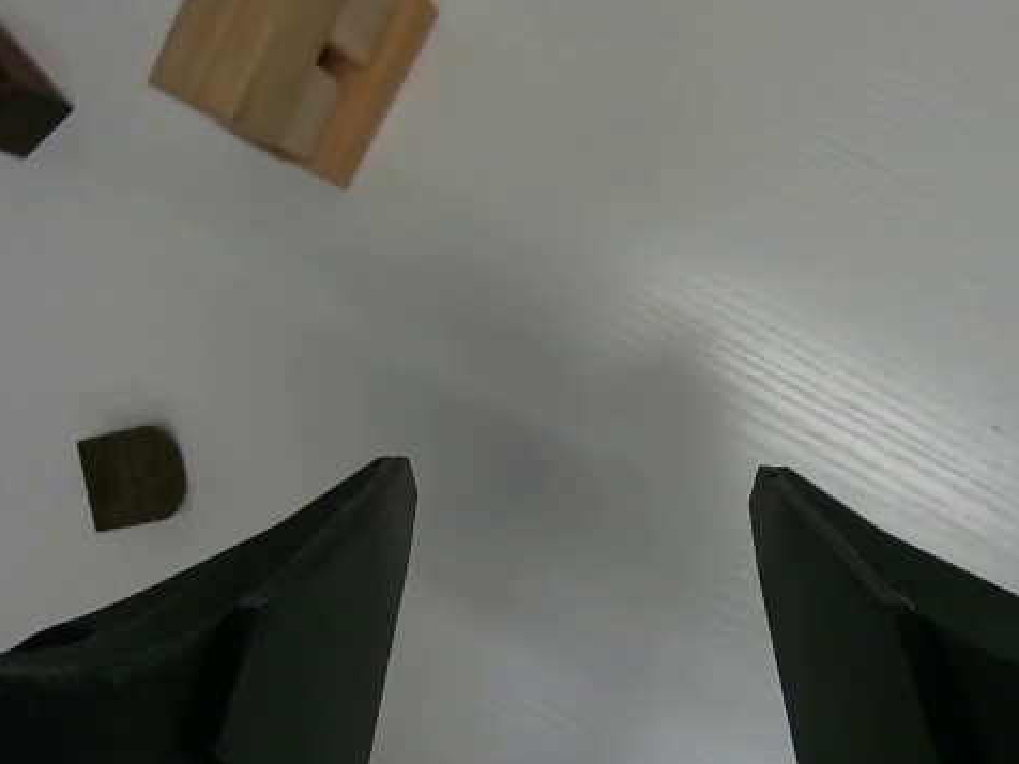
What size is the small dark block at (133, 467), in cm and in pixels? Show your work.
Physical span ≈ 3.4 cm
Opposite edges: (125, 431), (145, 523)
Span in the image = √((145 - 125)² + (523 - 431)²) = 94 px
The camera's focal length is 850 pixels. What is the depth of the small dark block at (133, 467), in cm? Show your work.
Depth = focal length × physical span / span in the image = 850 × 3.4 / 94 = 30.7 cm
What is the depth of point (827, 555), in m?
0.103
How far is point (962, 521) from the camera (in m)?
0.292
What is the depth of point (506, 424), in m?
0.308
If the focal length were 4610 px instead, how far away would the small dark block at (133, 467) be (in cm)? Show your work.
Depth = focal length × physical span / span in the image = 4610 × 3.4 / 94 = 166.7 cm
